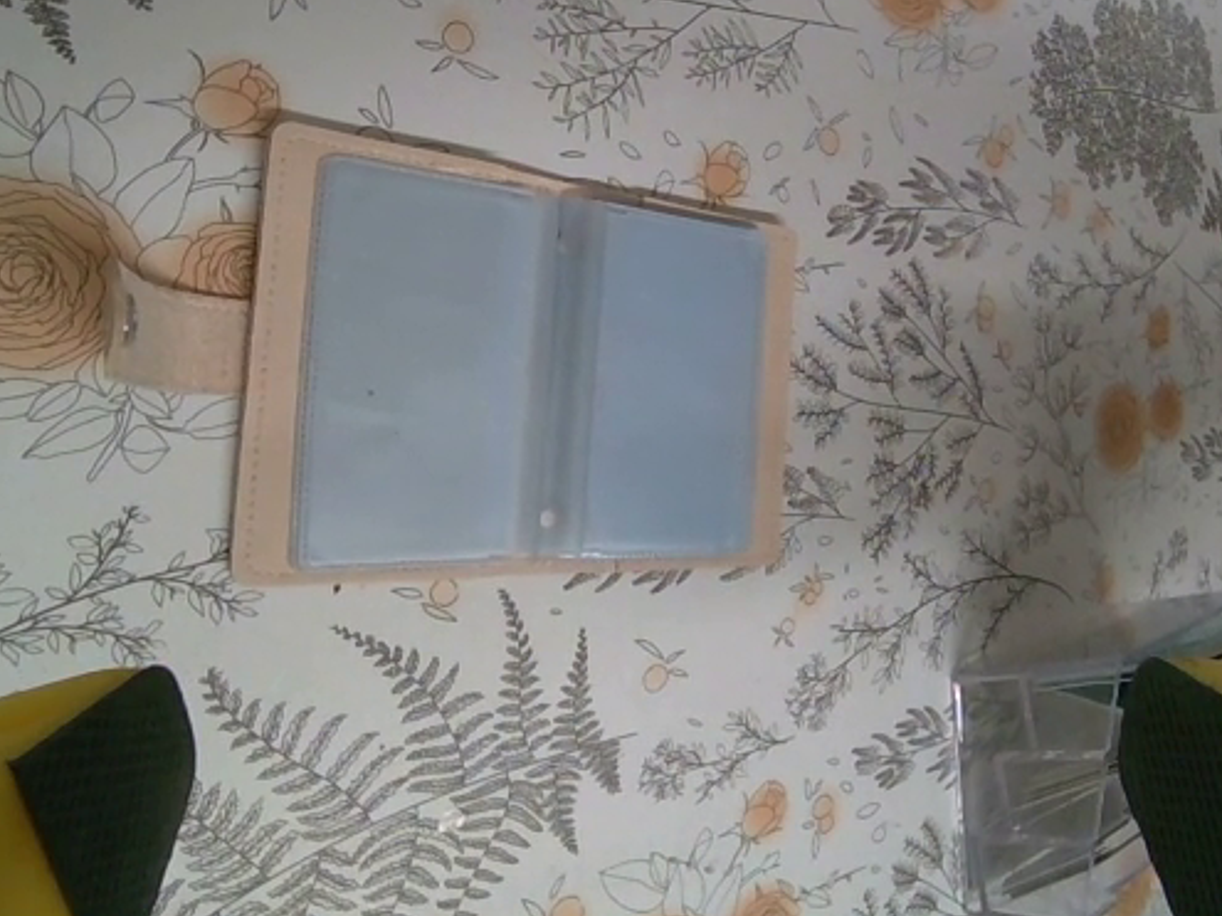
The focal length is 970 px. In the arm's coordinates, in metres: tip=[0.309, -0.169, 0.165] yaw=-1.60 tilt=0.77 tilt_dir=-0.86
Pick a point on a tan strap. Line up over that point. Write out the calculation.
Tan strap: at (178, 341)
Where the gripper would land: (267, 539)
Gap right in the picture ≈ -0.018 m
Gap up in the picture ≈ 0.044 m
Picture right, in the arm's axes = (cos(yaw), sin(yaw)) = (cos(-1.60), sin(-1.60)) = (-0.029, -1.000)
Picture up, in the arm's axes = (-sin(yaw), cos(yaw)) = (1.000, -0.029)
Move = gap right × picture right + gap up × picture up = -0.018 × (-0.029, -1.000) + 0.044 × (1.000, -0.029) = (0.045, 0.017) m
New position = tip + move = (0.309, -0.169) + (0.045, 0.017) = (0.354, -0.152) m
Distance to move = √(0.045² + 0.017²) = 0.048 m
Already lined up (within 0.02 m)? 0.048 ≥ 0.02, so no
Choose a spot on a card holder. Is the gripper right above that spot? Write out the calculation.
Card holder: at (519, 369)
Where the gripper would land: (267, 539)
Gap right in the picture ≈ 0.060 m
Gap up in the picture ≈ 0.039 m
Picture right, in the arm's axes = (cos(yaw), sin(yaw)) = (cos(-1.60), sin(-1.60)) = (-0.029, -1.000)
Picture up, in the arm's axes = (-sin(yaw), cos(yaw)) = (1.000, -0.029)
Move = gap right × picture right + gap up × picture up = 0.060 × (-0.029, -1.000) + 0.039 × (1.000, -0.029) = (0.037, -0.061) m
New position = tip + move = (0.309, -0.169) + (0.037, -0.061) = (0.346, -0.230) m
Distance to move = √(0.037² + (-0.061)²) = 0.071 m
Lined up (within 0.02 m)? 0.071 ≥ 0.02, so no
